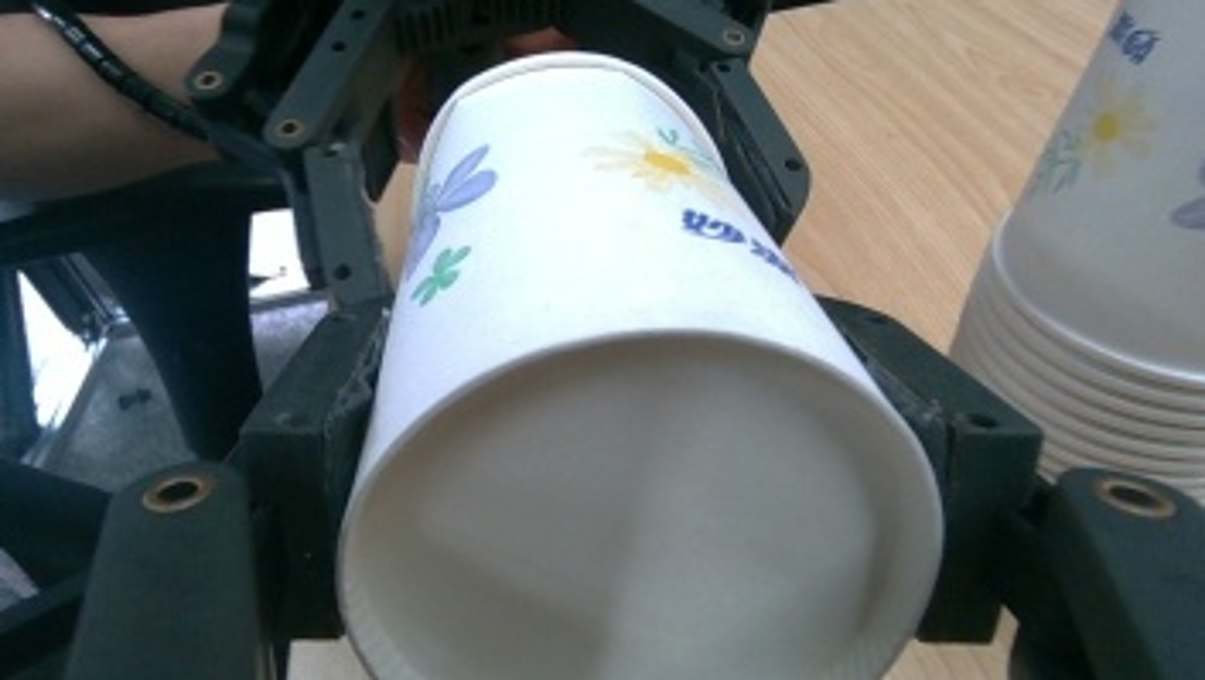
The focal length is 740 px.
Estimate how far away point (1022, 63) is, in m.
0.435
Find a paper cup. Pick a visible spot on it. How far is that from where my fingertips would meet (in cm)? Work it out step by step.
Where the fingertips would meet: at (593, 350), depth ≈ 11.2 cm
Paper cup: at (640, 538), depth ≈ 7.1 cm
Forward = object depth - fingertip depth = 7.1 - 11.2 = -4.1 cm
Right of the fingertips ≈ 0.1 cm
Down from the fingertips ≈ 1.6 cm
Distance = √(forward² + right² + down²) = √((-4.1)² + 0.1² + 1.6²) = 4.4 cm
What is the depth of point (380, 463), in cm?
6.4
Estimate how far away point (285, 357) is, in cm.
126.5
